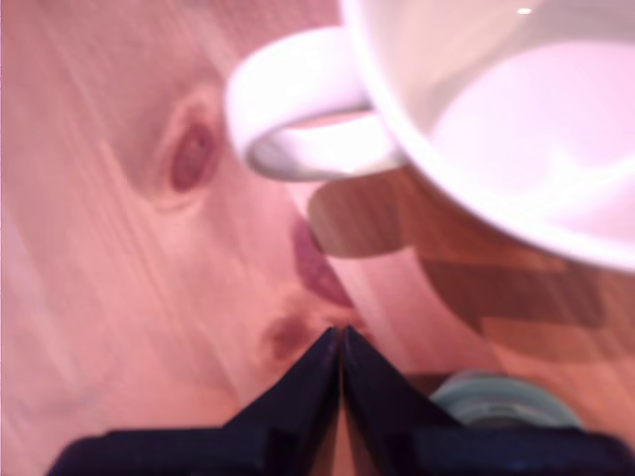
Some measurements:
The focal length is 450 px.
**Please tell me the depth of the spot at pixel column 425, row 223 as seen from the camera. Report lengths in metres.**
Roughly 0.132 metres.

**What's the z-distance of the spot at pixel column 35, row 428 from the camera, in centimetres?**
The depth is 15.7 centimetres.

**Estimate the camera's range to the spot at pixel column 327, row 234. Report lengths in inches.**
5.4 inches or so.

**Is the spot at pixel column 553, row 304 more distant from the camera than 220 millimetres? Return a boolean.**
False

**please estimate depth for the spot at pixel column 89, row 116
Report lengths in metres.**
Looks like 0.158 metres.

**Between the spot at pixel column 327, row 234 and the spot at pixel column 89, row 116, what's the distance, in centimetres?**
Approximately 9.6 centimetres.

